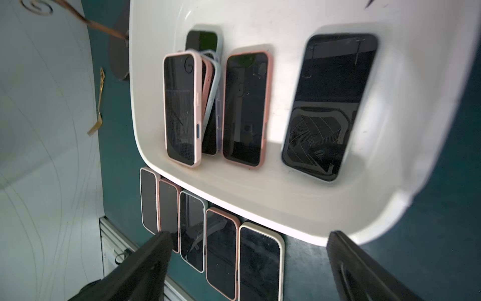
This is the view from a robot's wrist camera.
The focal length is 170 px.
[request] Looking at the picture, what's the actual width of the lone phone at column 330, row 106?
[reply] Approx. 7.0cm.
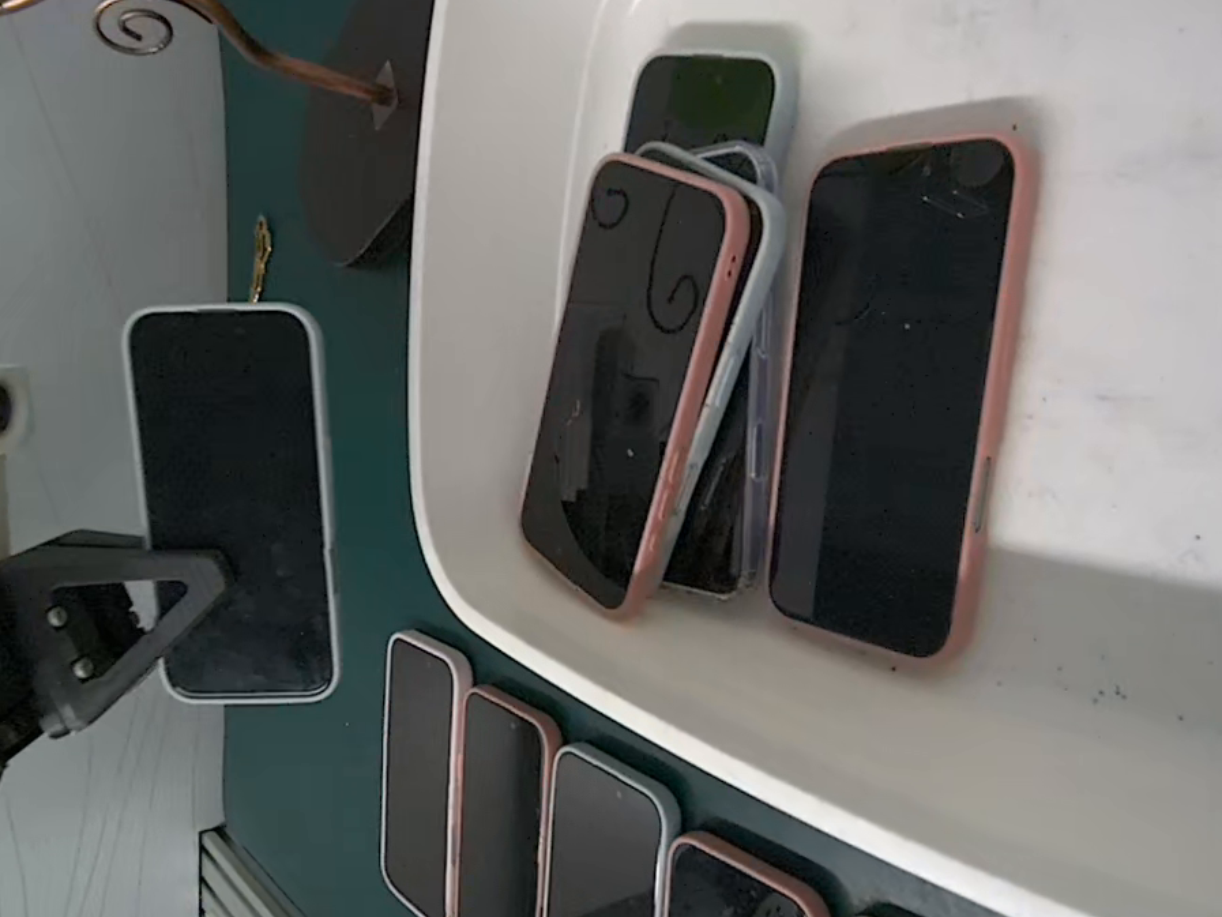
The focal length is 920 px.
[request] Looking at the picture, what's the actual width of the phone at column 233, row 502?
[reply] Approx. 7.0cm.
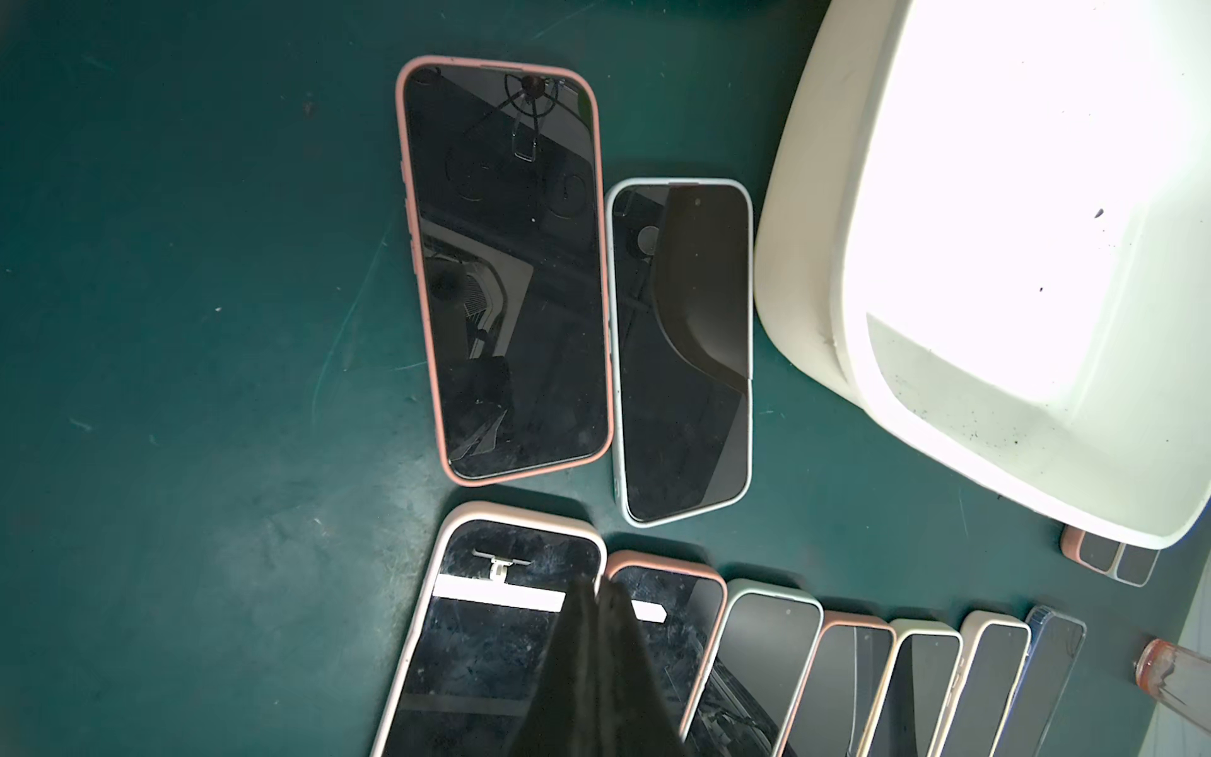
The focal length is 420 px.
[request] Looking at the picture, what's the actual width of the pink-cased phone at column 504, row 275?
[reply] Approx. 7.5cm.
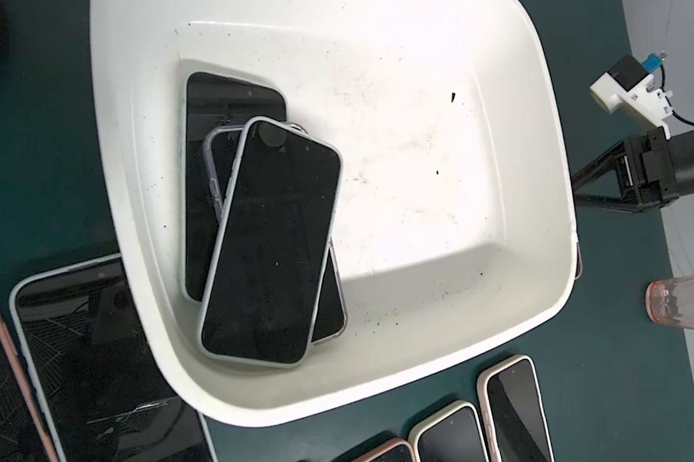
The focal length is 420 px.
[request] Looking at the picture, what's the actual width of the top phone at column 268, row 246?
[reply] Approx. 7.0cm.
